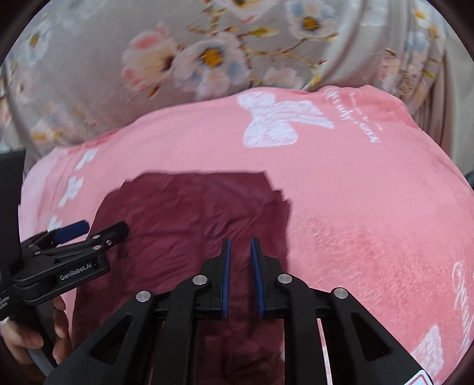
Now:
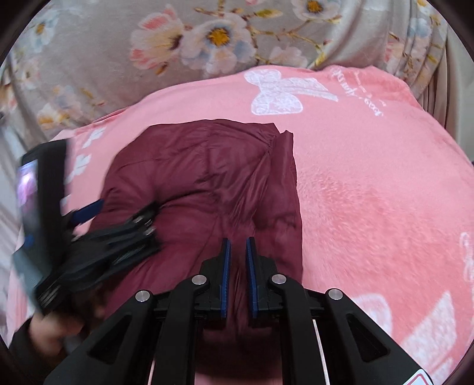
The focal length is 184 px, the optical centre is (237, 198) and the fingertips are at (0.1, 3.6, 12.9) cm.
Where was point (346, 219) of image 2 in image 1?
[336, 266]
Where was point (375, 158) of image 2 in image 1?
[369, 194]
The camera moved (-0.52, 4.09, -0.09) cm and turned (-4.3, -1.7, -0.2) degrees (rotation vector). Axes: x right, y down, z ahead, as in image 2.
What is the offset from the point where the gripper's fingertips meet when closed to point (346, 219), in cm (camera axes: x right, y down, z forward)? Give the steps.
Same point in image 1: (336, 266)
Lens distortion: too large to triangulate
Depth by eye ≈ 17.8 cm
Right of the camera ≈ 12.0 cm
Down from the camera ≈ 2.3 cm
Offset = (right, down, depth) − fingertips = (12.0, 2.3, 17.8) − (0.1, 3.6, 12.9) = (11.9, -1.3, 4.9) cm
Between the fingers? no
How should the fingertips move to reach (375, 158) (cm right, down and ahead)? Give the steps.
Same point in image 1: (369, 194)
Lens distortion: too large to triangulate
Depth by eye ≈ 22.3 cm
Right of the camera ≈ 21.6 cm
Down from the camera ≈ -6.2 cm
Offset = (right, down, depth) − fingertips = (21.6, -6.2, 22.3) − (0.1, 3.6, 12.9) = (21.5, -9.8, 9.4) cm
Between the fingers? no
